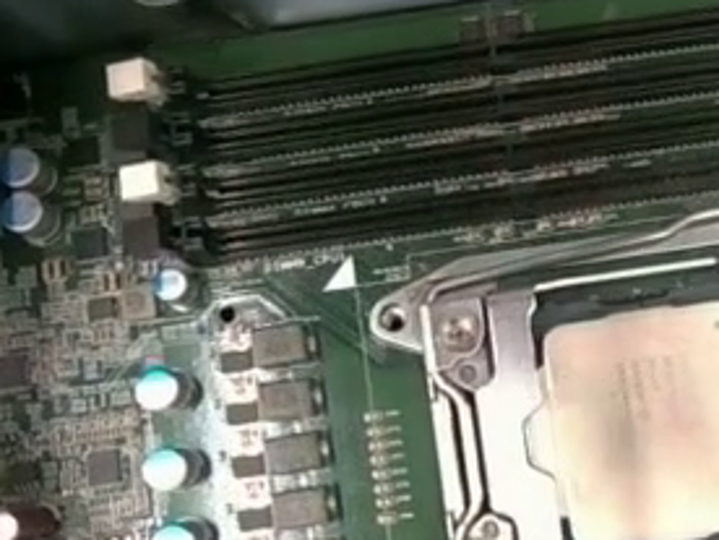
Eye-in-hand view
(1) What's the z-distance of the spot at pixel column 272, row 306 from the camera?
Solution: 20.8 cm.
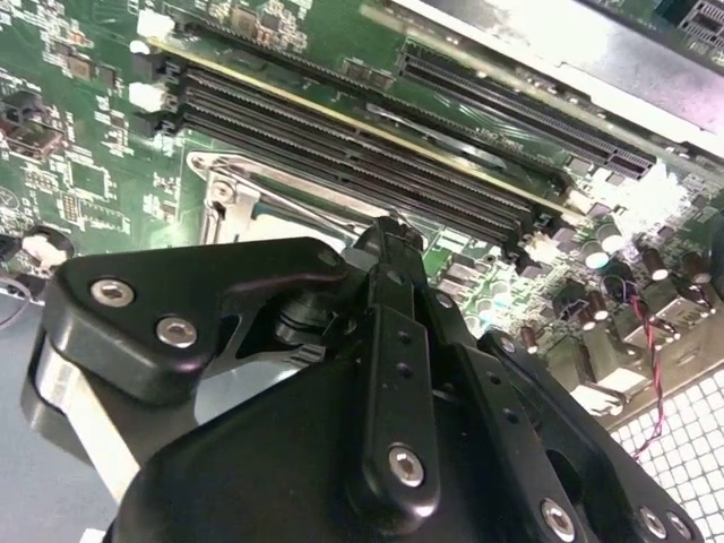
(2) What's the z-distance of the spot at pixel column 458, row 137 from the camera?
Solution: 15.5 cm.
